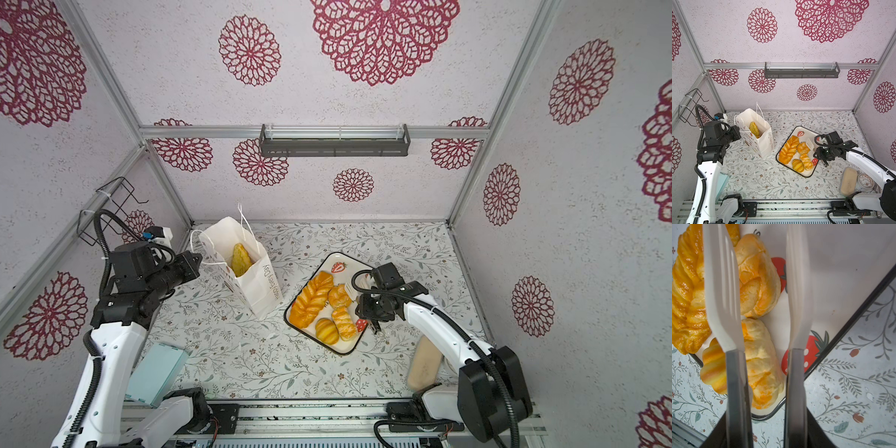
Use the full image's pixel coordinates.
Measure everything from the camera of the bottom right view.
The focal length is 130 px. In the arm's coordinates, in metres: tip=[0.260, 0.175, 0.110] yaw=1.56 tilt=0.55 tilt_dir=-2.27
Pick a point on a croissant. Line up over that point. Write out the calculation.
Croissant: at (762, 363)
Going straight down, the gripper lands at: (794, 362)
Offset right in the picture ~ -0.030 m
Offset up in the picture ~ 0.008 m
Picture right, in the arm's axes = (cos(yaw), sin(yaw)) = (cos(1.56), sin(1.56)) = (0.011, 1.000)
Picture up, in the arm's axes = (-sin(yaw), cos(yaw)) = (-1.000, 0.011)
Move = offset right * picture right + offset up * picture up = -0.030 * (0.011, 1.000) + 0.008 * (-1.000, 0.011) = (-0.008, -0.030) m
Target = tip + move = (0.260, 0.175) + (-0.008, -0.030) = (0.252, 0.145) m
Distance to move = sqrt((-0.008)**2 + (-0.030)**2) = 0.031 m
Already lined up (within 0.02 m)? 0.031 >= 0.02, so no
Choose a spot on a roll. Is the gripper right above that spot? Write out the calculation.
Roll: at (758, 276)
Going straight down, the gripper lands at: (794, 362)
Offset right in the picture ~ -0.034 m
Offset up in the picture ~ 0.104 m
Picture right, in the arm's axes = (cos(yaw), sin(yaw)) = (cos(1.56), sin(1.56)) = (0.011, 1.000)
Picture up, in the arm's axes = (-sin(yaw), cos(yaw)) = (-1.000, 0.011)
Move = offset right * picture right + offset up * picture up = -0.034 * (0.011, 1.000) + 0.104 * (-1.000, 0.011) = (-0.104, -0.033) m
Target = tip + move = (0.260, 0.175) + (-0.104, -0.033) = (0.156, 0.142) m
Distance to move = sqrt((-0.104)**2 + (-0.033)**2) = 0.109 m
Lined up (within 0.02 m)? 0.109 >= 0.02, so no
